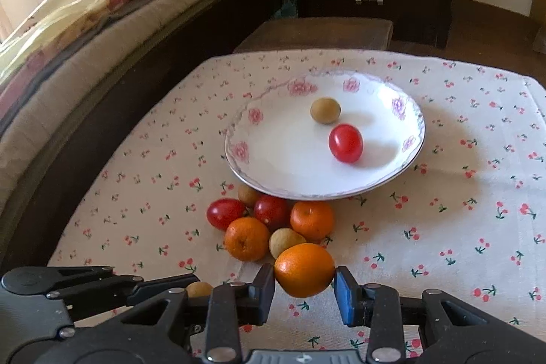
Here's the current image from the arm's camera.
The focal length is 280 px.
Input: Across, is the small orange near (304, 270) bigger than 4 centimetres?
Output: Nope.
Input: What would you say the width of the red cherry tomato near (345, 141) is? Roughly is fine. Say it as you would aloud.
Output: Three centimetres.
Input: Figure out whether the small orange near (304, 270) or the cherry-print cloth near (487, 219) is nearer the camera.
Output: The small orange.
Input: checking depth order, the red cherry tomato near (345, 141) or the white floral plate near (276, 148) nearer the camera?
Output: The red cherry tomato.
